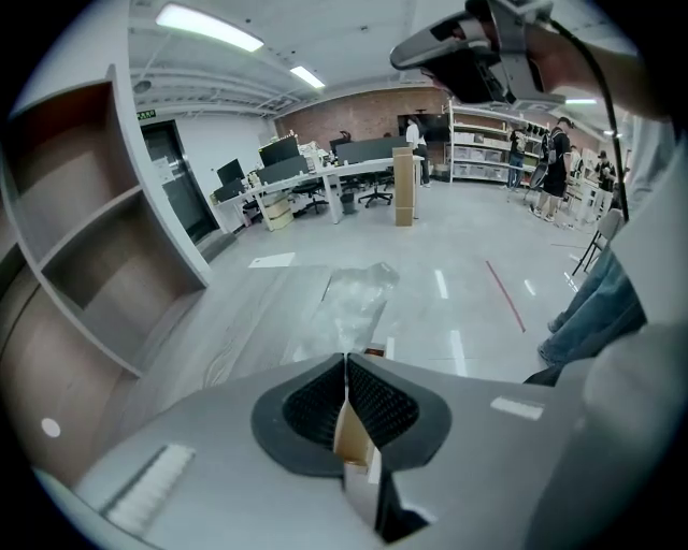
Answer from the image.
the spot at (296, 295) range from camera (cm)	25
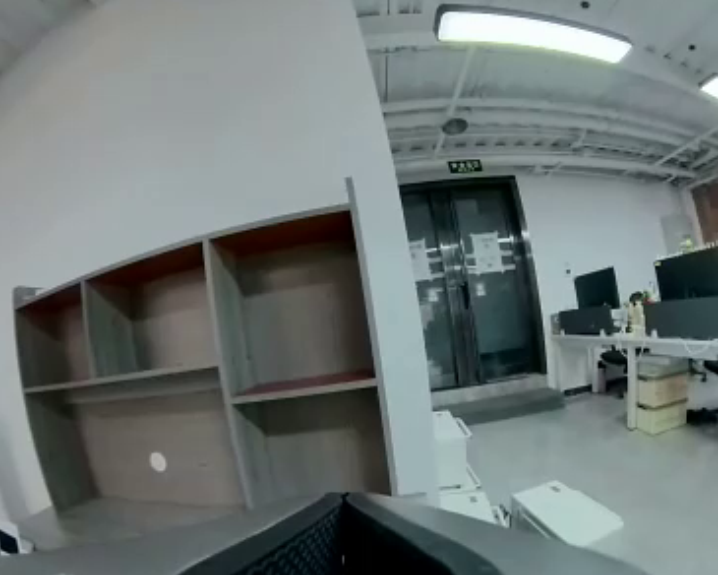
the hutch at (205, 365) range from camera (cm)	45
